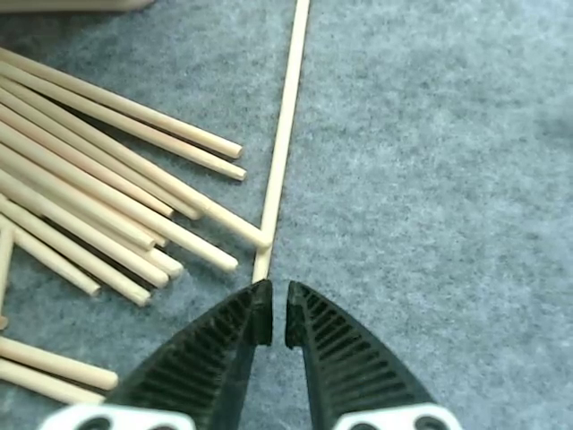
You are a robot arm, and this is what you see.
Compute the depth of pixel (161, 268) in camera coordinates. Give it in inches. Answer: roughly 5.7 in
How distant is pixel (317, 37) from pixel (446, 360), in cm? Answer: roughly 14.2 cm
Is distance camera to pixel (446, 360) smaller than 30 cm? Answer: yes
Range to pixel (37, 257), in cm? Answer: roughly 15.0 cm
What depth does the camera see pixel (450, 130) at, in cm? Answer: roughly 16.7 cm
